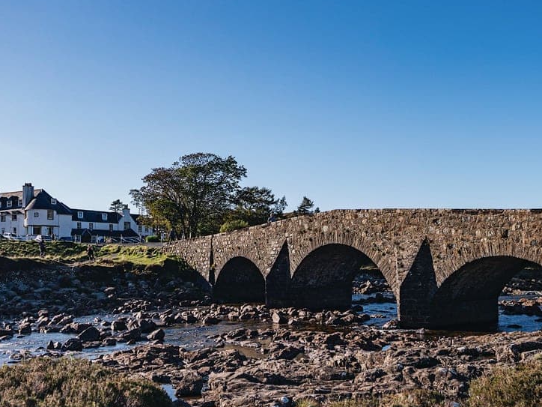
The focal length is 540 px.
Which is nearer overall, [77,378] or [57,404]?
[57,404]

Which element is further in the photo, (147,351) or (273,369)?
(147,351)

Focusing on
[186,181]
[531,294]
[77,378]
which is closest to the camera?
[77,378]

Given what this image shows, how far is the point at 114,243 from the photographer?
7653 cm

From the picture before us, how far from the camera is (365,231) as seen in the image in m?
27.1

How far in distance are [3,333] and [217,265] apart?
19604mm

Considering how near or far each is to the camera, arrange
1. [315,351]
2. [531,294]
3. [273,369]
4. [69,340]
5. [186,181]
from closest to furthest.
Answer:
1. [273,369]
2. [315,351]
3. [69,340]
4. [531,294]
5. [186,181]

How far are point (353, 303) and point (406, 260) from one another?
13.7 m

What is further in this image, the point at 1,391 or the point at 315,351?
the point at 315,351

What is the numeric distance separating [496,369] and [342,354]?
6728 mm

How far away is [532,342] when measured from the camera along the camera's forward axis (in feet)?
51.3

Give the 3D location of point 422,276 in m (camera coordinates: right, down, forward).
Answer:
(6.85, 3.40, 24.29)

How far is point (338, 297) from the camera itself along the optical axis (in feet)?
117

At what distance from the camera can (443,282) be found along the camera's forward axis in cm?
2354

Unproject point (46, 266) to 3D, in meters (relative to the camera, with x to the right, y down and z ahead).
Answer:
(-19.00, 5.49, 45.75)

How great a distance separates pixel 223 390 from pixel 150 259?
38633 millimetres

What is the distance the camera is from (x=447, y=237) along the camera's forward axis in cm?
2320

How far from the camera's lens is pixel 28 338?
24870 mm

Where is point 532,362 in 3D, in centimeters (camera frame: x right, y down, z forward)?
(597, 366, 1212)

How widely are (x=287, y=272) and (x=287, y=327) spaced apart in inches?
253

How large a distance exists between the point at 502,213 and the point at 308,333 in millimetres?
10384

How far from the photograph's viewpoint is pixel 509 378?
33.5ft

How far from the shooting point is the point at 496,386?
10.0m
